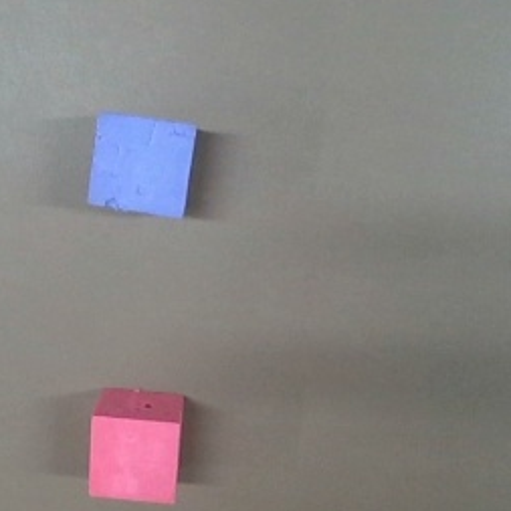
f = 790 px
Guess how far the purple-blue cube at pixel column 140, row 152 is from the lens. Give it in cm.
Around 48.8 cm.
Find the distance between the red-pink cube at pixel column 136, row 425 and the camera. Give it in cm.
Close to 52.5 cm.
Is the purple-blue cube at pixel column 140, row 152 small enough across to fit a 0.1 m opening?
Yep.
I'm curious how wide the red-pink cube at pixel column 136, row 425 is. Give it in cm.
About 5.9 cm, judging by the image.
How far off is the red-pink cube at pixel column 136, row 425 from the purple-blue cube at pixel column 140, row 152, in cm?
About 17.9 cm.
